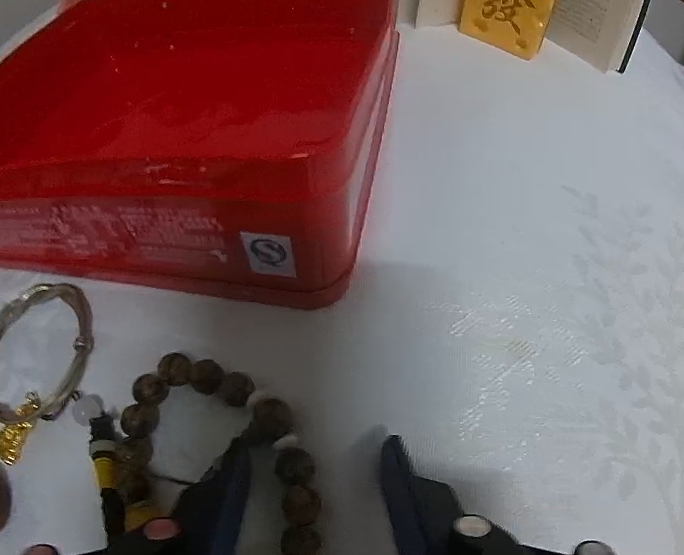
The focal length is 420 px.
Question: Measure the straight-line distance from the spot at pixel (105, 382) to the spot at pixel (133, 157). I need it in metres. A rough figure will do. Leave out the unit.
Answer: 0.09

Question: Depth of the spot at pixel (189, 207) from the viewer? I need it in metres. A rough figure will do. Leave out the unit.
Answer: 0.11

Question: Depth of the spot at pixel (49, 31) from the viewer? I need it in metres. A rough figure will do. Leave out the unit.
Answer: 0.22

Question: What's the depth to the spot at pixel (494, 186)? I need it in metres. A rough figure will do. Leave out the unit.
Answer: 0.19

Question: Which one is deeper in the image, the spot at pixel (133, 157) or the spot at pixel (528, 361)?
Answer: spot at pixel (528, 361)

